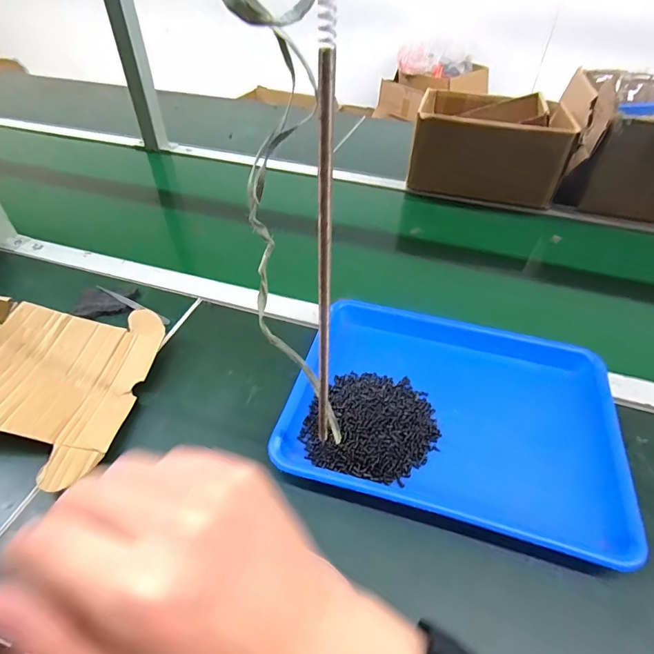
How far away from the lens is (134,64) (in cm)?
86.2

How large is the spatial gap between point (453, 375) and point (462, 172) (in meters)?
0.459

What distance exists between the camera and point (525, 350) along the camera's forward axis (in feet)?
1.696

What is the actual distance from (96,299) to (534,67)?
2.376 metres

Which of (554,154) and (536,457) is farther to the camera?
(554,154)

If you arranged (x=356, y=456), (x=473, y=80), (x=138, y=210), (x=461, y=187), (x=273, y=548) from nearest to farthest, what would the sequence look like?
(x=273, y=548), (x=356, y=456), (x=461, y=187), (x=138, y=210), (x=473, y=80)

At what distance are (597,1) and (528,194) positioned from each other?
71.35 inches

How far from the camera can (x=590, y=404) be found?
1.475 ft

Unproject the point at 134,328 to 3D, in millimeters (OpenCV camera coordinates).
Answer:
(-242, 1, 521)

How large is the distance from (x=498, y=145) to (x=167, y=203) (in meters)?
0.749

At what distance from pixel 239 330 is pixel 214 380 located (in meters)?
0.089

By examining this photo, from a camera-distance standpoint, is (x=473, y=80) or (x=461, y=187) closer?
(x=461, y=187)

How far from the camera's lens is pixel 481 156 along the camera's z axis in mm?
777

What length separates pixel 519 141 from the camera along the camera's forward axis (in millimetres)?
743

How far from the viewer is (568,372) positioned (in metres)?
0.484

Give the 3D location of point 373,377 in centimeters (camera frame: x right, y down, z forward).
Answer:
(5.6, 6.0, 49.6)

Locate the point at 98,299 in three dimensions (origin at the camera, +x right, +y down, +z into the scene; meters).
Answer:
(-0.320, -0.039, 0.579)

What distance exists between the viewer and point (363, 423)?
0.426 m

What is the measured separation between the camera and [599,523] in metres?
0.379

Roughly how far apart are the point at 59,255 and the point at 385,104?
5.941 feet

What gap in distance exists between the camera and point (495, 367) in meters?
0.526

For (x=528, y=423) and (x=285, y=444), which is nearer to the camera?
(x=285, y=444)

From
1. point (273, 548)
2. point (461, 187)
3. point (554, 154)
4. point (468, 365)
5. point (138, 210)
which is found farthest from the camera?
point (138, 210)
